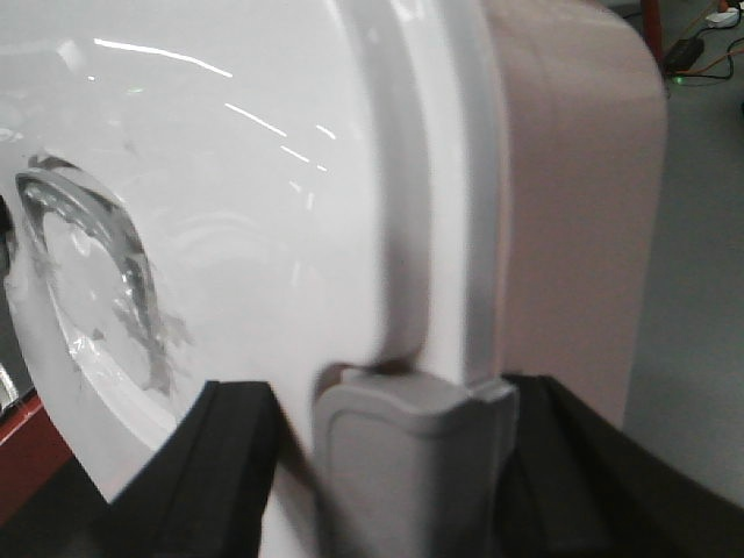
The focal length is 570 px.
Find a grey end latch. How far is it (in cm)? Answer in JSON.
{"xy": [414, 446], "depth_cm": 8.5}
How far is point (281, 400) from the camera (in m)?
0.118
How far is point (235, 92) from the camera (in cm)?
10.4
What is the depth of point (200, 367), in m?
0.153
